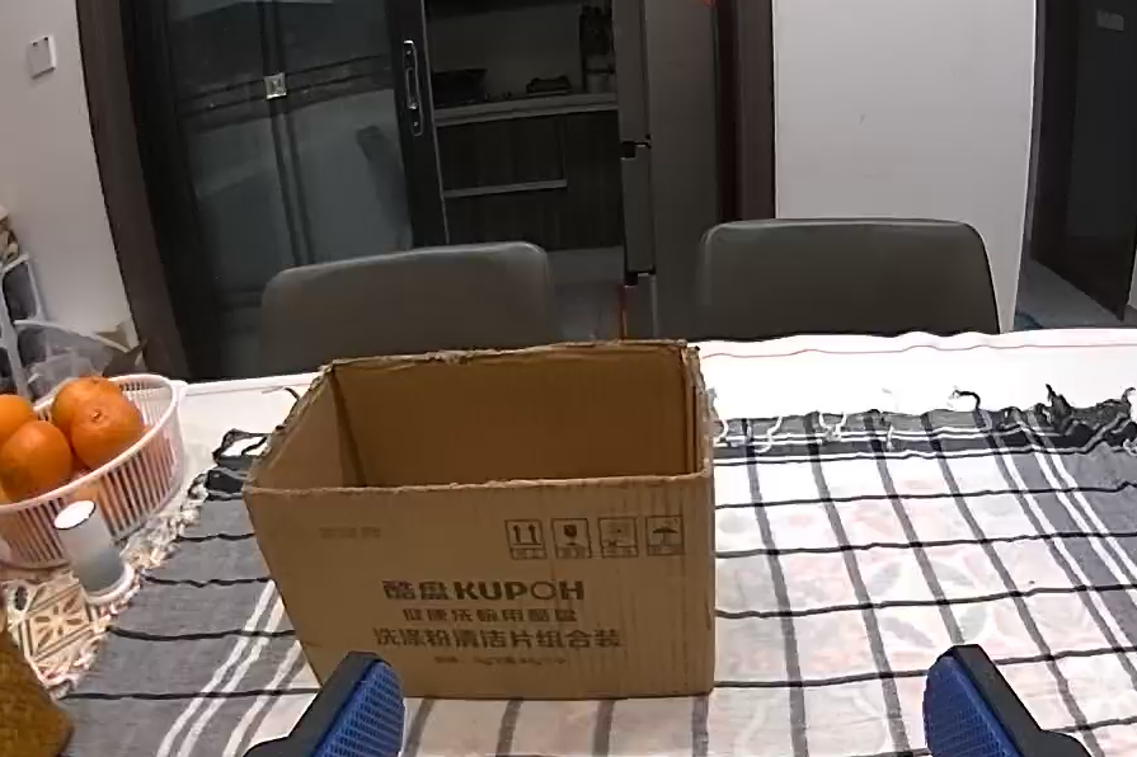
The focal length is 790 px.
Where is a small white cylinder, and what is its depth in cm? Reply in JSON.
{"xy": [93, 546], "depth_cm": 47.8}
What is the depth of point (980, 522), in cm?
54.2
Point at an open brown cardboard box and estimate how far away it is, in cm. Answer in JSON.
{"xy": [497, 534], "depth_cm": 35.4}
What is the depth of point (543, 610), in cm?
37.9
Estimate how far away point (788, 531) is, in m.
0.55
